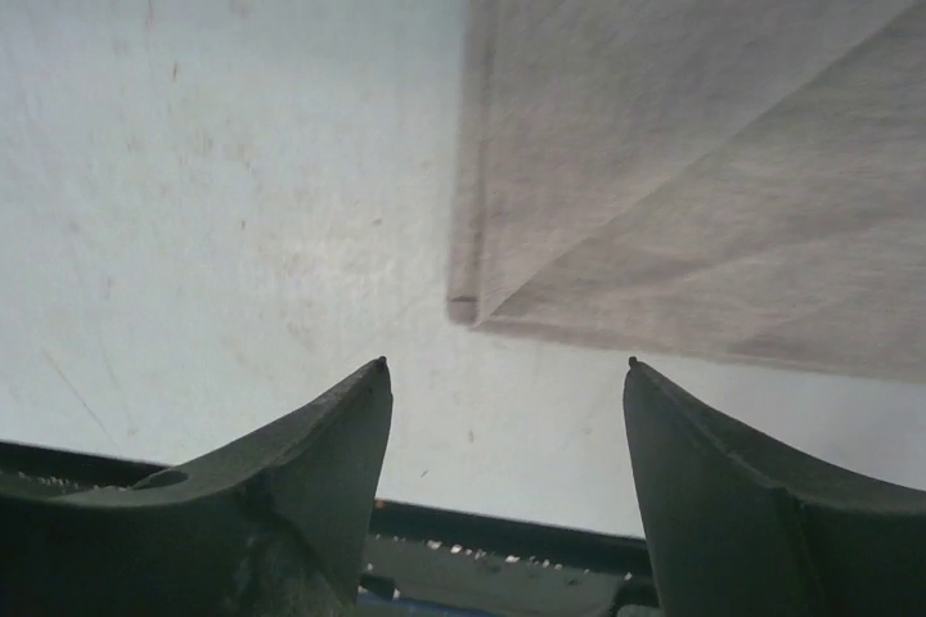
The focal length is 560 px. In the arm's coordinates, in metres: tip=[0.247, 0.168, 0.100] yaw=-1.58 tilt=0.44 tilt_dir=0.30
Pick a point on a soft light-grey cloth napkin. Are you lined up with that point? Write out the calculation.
Soft light-grey cloth napkin: at (755, 167)
Going straight down, the gripper lands at: (538, 250)
Offset right in the picture ~ 0.079 m
Offset up in the picture ~ 0.038 m
Picture right, in the arm's axes = (cos(yaw), sin(yaw)) = (cos(-1.58), sin(-1.58)) = (-0.009, -1.000)
Picture up, in the arm's axes = (-sin(yaw), cos(yaw)) = (1.000, -0.009)
Move = offset right * picture right + offset up * picture up = 0.079 * (-0.009, -1.000) + 0.038 * (1.000, -0.009) = (0.037, -0.079) m
Goal = tip + move = (0.247, 0.168) + (0.037, -0.079) = (0.284, 0.089) m
Length of the move = sqrt(0.037**2 + (-0.079)**2) = 0.087 m
Lined up (within 0.02 m)? 0.087 >= 0.02, so no
